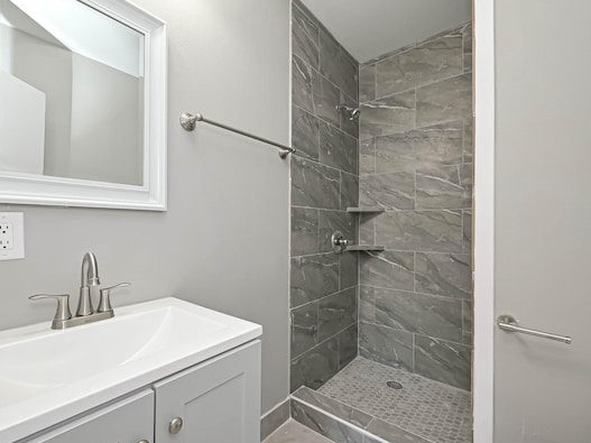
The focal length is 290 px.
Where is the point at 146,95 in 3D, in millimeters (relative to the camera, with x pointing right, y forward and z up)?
(-551, 1055, 461)

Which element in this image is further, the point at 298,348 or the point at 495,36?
the point at 298,348

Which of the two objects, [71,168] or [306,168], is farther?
[306,168]

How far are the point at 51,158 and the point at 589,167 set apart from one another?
64.5 inches

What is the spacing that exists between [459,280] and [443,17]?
5.89 ft

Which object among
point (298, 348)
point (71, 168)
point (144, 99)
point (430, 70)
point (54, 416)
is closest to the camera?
point (54, 416)

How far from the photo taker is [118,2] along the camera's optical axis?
98cm

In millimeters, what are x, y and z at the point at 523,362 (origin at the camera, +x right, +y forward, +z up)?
(778, 1021, -485)

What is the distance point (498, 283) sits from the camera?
1.06 metres

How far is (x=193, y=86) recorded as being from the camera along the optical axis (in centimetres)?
121

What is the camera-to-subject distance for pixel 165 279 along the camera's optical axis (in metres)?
1.11

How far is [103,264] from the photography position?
934 mm

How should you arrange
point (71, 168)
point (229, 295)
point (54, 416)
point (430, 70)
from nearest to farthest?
1. point (54, 416)
2. point (71, 168)
3. point (229, 295)
4. point (430, 70)

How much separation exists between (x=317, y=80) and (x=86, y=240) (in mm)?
1711

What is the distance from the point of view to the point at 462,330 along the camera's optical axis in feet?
6.73

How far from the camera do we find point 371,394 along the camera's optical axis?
195 centimetres

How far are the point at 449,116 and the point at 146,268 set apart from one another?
7.12ft

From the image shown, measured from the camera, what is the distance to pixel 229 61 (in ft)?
4.53

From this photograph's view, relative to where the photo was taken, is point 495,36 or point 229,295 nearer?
point 495,36

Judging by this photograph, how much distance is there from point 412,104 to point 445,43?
18.0 inches

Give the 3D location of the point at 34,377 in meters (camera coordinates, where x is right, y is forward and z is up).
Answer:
(-0.63, 0.67, -0.37)

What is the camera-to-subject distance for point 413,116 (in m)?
2.27

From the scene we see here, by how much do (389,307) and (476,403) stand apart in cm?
125
